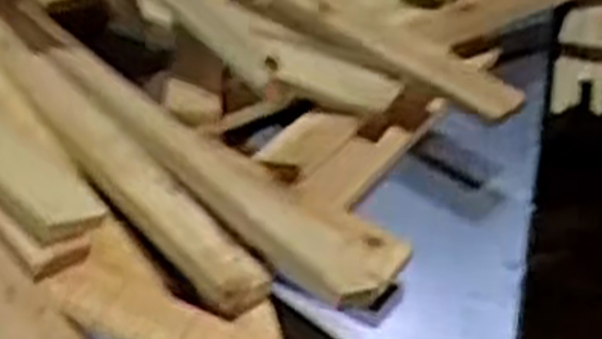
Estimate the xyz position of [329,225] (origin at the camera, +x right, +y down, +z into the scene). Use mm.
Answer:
(23, 45, 904)

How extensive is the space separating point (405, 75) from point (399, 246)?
24.0 centimetres

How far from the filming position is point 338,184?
0.968 metres

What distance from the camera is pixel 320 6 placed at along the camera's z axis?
45.63 inches

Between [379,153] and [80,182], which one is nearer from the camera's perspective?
[80,182]

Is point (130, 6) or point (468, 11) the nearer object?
point (130, 6)

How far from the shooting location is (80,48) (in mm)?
1030

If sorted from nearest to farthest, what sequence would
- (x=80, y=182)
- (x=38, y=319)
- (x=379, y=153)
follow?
1. (x=38, y=319)
2. (x=80, y=182)
3. (x=379, y=153)

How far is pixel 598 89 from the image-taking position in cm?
158.1

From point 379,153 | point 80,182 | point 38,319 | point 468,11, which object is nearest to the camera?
point 38,319

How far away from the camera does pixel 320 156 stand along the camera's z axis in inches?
39.01

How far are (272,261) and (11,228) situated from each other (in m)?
0.205

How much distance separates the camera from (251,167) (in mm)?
946

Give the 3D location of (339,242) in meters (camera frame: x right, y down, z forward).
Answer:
(0.031, 0.057, 0.879)

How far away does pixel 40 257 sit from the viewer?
0.762 metres

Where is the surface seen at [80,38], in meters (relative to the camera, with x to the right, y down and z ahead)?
(-0.213, -0.126, 1.059)

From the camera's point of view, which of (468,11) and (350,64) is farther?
(468,11)

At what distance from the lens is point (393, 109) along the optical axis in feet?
3.452

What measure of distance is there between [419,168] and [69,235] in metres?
0.385

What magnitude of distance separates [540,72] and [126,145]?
661 millimetres

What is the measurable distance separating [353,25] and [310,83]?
4.44 inches

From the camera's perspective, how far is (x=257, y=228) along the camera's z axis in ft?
2.827

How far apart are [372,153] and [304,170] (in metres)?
0.087
